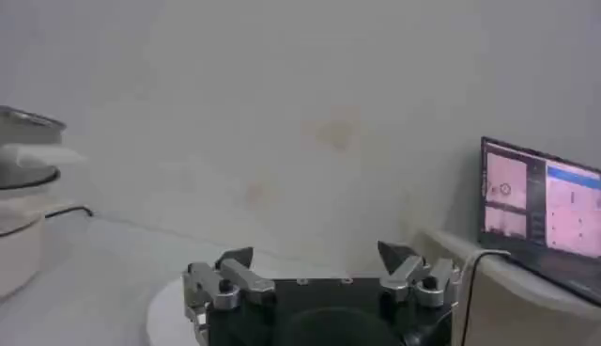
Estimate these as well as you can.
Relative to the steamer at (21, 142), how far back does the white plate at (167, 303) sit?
I'd say 8.2 centimeters.
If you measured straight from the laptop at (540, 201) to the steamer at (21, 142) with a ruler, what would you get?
I'd say 95.7 centimeters.
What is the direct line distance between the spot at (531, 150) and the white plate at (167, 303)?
The distance is about 84.1 centimeters.
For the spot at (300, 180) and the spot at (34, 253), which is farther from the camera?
The spot at (300, 180) is farther.
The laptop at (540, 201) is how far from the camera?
About 71.2 centimeters from the camera.
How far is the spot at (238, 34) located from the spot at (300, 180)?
The distance is about 35.6 centimeters.
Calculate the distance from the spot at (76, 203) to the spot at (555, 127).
Just about 116.9 centimeters.
